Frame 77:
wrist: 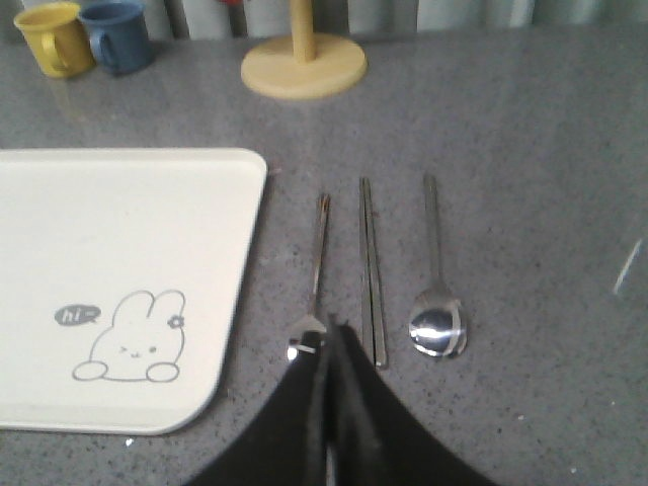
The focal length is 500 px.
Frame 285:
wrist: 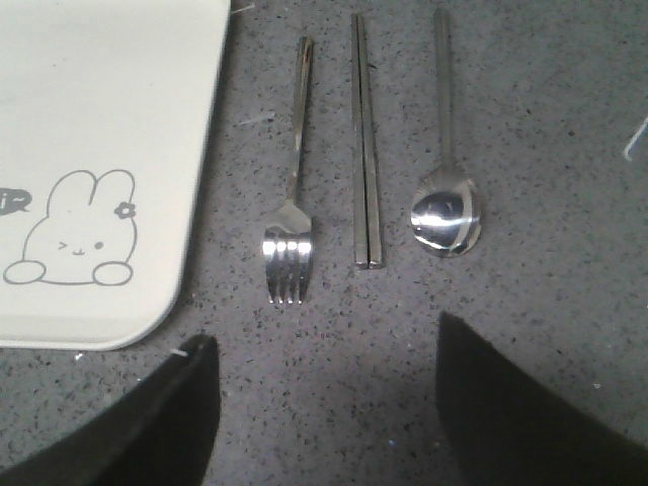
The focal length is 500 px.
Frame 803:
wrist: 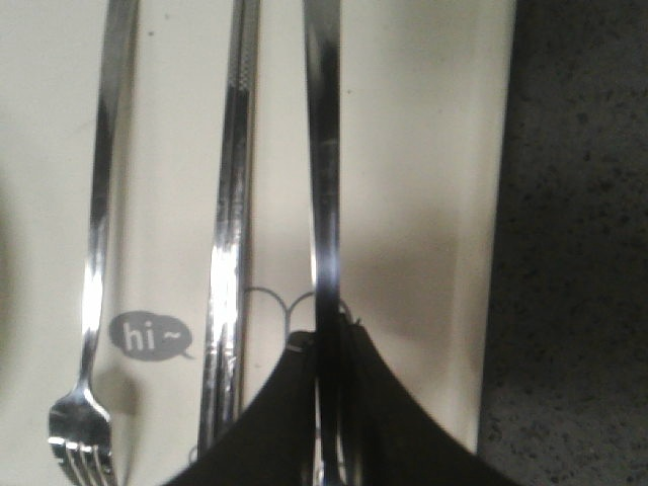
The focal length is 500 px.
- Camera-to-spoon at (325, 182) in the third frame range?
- 106 mm
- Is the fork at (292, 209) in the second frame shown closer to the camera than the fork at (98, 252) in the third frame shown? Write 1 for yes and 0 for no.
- 0
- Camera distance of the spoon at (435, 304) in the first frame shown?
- 339 mm
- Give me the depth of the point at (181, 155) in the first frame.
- 464 mm
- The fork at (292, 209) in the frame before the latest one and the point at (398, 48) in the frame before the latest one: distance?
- 138 mm
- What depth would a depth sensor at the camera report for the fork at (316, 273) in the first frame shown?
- 363 mm
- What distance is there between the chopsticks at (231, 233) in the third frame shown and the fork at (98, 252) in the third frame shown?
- 50 mm
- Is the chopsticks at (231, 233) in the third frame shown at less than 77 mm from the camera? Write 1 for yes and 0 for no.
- 0
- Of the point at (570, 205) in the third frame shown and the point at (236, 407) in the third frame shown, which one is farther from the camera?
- The point at (236, 407) in the third frame shown
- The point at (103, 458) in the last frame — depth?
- 173 mm
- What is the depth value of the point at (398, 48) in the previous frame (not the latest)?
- 327 mm
